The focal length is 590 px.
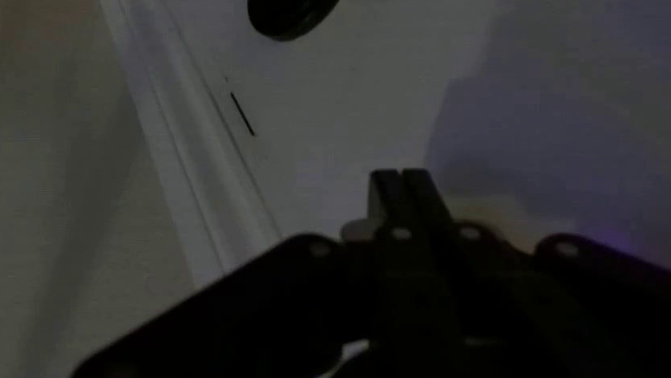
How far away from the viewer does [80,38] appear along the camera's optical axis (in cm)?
50.4

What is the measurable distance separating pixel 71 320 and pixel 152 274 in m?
0.10

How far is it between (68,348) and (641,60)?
1.194ft

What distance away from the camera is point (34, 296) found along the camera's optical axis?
17.21 inches

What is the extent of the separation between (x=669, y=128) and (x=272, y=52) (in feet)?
0.62

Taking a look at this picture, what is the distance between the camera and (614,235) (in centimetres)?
17.2

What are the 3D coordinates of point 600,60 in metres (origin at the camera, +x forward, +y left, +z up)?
(0.189, -0.083, 0.041)

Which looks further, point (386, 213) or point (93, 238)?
point (93, 238)

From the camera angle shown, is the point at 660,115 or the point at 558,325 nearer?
the point at 558,325

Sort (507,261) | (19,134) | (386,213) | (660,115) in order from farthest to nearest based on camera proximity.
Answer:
1. (19,134)
2. (660,115)
3. (386,213)
4. (507,261)

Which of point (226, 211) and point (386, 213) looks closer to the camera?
point (386, 213)

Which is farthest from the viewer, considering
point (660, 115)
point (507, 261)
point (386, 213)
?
point (660, 115)

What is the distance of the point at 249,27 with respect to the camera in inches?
12.64

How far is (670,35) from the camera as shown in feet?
0.58

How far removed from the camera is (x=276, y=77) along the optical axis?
0.29 metres

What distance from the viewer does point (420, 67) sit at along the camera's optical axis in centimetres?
23.4

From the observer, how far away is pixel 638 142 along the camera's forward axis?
17.5 centimetres

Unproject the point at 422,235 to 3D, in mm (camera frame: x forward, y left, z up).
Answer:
(132, -19, -10)

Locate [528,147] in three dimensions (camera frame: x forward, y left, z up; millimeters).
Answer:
(196, -63, 14)

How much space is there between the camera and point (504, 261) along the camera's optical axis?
0.394 feet

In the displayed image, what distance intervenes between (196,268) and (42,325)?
0.20 m

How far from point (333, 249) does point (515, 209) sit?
0.303 feet

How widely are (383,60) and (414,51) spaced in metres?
0.01
